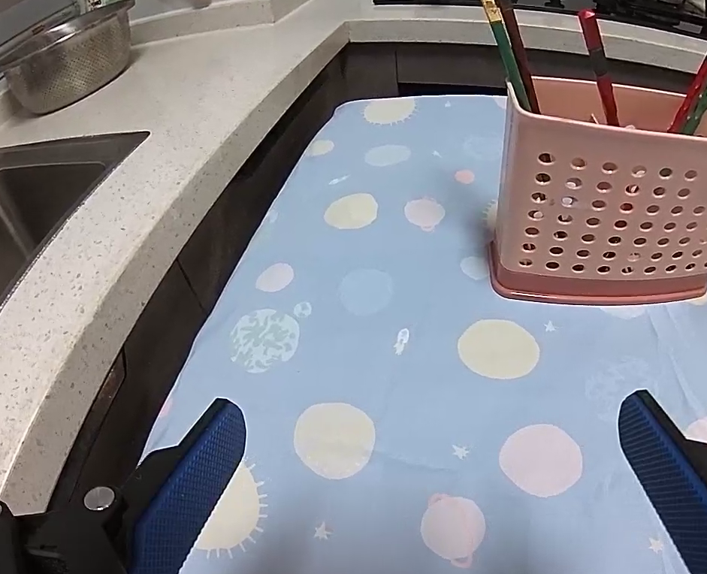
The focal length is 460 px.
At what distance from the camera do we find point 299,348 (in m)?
0.31

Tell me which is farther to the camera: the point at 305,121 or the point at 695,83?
the point at 305,121

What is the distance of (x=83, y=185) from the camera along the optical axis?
46.0cm

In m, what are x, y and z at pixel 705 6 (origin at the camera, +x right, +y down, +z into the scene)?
(0.741, -0.615, 0.645)

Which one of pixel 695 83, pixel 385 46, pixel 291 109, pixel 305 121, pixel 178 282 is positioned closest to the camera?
pixel 695 83

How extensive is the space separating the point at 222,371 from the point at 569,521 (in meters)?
0.24

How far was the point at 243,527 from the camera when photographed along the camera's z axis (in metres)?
0.23

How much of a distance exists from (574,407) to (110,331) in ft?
1.02

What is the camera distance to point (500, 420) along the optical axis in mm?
258

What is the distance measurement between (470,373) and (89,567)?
0.26 m

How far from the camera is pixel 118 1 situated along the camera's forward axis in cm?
65.2

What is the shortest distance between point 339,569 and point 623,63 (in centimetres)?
76.8

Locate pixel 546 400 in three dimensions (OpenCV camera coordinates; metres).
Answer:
(0.117, 0.072, 0.261)

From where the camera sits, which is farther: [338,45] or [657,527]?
[338,45]

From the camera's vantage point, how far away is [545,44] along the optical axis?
1.982 ft

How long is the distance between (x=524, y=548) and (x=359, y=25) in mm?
730

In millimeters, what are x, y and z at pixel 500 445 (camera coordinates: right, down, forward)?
(83, 93, 247)

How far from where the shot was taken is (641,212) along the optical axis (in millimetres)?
242

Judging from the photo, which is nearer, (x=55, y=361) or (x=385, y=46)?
(x=55, y=361)

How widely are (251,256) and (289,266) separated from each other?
0.04m

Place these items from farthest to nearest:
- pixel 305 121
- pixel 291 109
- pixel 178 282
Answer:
pixel 305 121, pixel 291 109, pixel 178 282

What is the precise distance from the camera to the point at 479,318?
31.2 cm

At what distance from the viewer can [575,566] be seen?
191 mm
